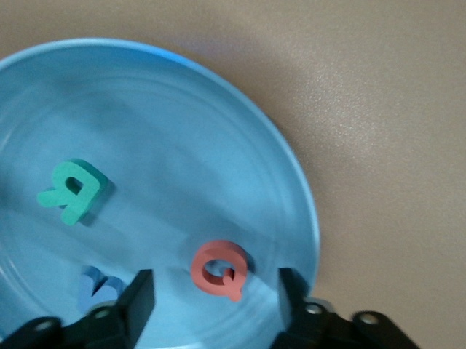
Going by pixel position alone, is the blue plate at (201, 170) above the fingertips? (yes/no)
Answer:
Yes.
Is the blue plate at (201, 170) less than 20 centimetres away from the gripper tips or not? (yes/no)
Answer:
Yes.
